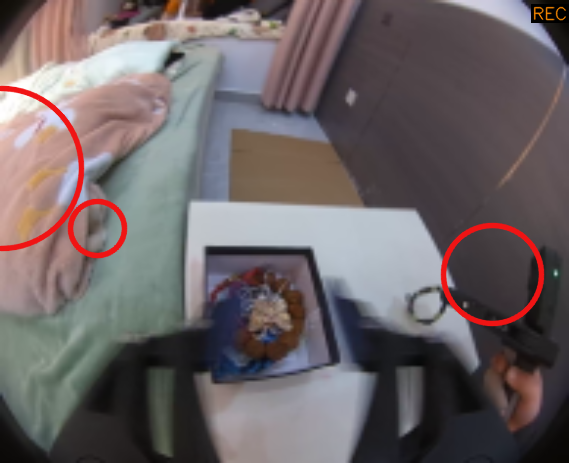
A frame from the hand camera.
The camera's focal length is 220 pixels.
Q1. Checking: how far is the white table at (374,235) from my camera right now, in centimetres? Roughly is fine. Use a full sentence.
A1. The z-distance from the camera to the white table at (374,235) is 34 centimeters.

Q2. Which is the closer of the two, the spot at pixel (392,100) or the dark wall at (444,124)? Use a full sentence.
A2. Of the two, the spot at pixel (392,100) and the dark wall at (444,124), the one nearest the camera is the dark wall at (444,124).

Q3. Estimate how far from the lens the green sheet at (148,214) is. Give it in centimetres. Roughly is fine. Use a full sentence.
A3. Seen from the camera, the green sheet at (148,214) lies at a depth of 25 centimeters.

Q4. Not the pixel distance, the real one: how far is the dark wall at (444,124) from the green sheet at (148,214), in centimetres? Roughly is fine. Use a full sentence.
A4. The straight-line distance between the dark wall at (444,124) and the green sheet at (148,214) is 97 centimeters.

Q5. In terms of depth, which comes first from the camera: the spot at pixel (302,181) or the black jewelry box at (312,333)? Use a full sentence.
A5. Comparing how far the spot at pixel (302,181) and the black jewelry box at (312,333) are from the camera, the nearer is the black jewelry box at (312,333).

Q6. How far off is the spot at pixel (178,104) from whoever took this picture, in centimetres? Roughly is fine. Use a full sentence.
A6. In this image, the depth of the spot at pixel (178,104) is roughly 45 centimeters.

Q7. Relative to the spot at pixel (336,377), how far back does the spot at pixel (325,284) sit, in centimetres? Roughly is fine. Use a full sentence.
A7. Measured from the camera, the spot at pixel (325,284) sits behind the spot at pixel (336,377) by 7 centimeters.

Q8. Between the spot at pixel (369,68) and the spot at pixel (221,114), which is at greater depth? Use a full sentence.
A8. Comparing how far the spot at pixel (369,68) and the spot at pixel (221,114) are from the camera, the farther is the spot at pixel (221,114).

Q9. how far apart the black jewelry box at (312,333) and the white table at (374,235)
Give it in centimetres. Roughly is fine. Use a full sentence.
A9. The distance from the black jewelry box at (312,333) to the white table at (374,235) is 21 centimeters.

